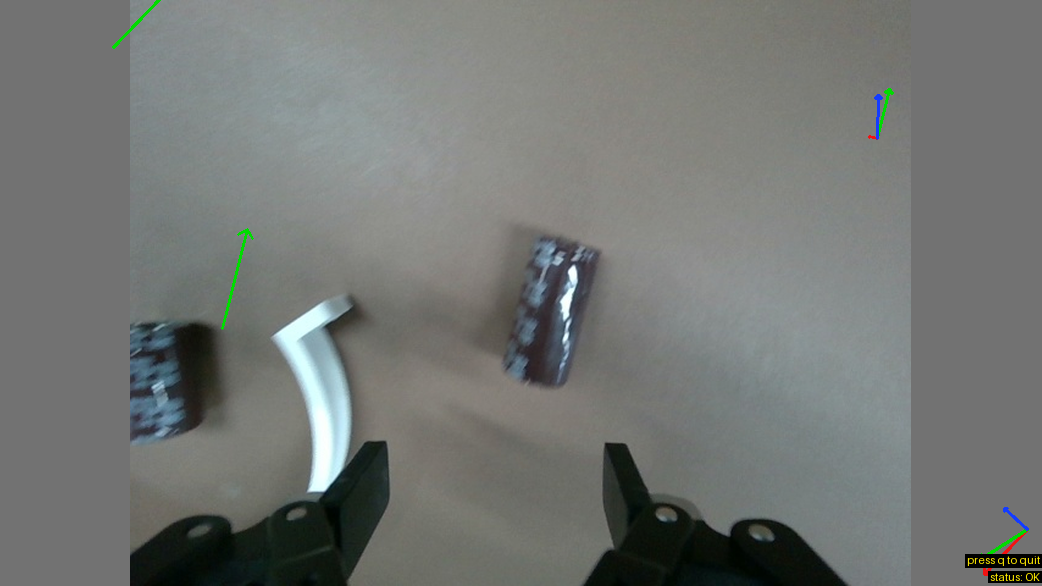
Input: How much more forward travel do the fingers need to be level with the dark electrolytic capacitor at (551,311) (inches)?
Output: 1.4in
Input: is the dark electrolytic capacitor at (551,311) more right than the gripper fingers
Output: Yes
